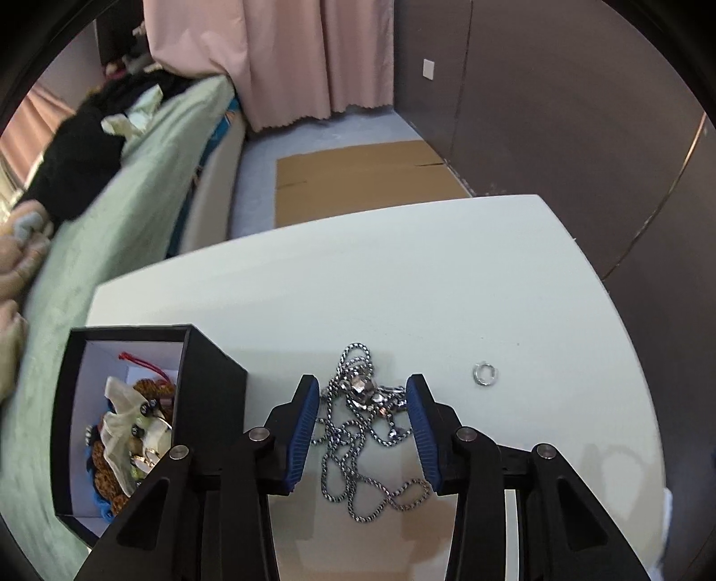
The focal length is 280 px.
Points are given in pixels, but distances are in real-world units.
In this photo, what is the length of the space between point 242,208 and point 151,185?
0.595 meters

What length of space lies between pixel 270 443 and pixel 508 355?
125mm

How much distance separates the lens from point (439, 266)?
6.46 inches

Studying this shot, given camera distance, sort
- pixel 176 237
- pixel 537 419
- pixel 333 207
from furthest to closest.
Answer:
pixel 333 207 → pixel 176 237 → pixel 537 419

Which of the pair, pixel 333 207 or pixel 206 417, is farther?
pixel 333 207

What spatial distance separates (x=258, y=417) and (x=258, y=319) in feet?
0.185

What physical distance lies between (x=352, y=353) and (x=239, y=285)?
8.6 cm

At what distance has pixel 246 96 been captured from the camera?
835 millimetres

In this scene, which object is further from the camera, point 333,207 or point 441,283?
point 333,207

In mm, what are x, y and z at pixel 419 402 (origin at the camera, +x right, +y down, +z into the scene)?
(21, 33, 93)

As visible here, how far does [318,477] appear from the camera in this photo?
0.111 m

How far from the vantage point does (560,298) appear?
5.80 inches

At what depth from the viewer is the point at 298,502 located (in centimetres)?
10.5

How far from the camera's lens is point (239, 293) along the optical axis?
161 mm

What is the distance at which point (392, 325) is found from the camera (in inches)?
5.79

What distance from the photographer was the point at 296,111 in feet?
3.481

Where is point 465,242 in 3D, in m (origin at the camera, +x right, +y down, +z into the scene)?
(0.071, -0.046, 0.172)

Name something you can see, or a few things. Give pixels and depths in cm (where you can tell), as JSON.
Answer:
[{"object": "tangled silver chain", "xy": [367, 428]}, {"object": "bench", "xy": [402, 277], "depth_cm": 16.1}]
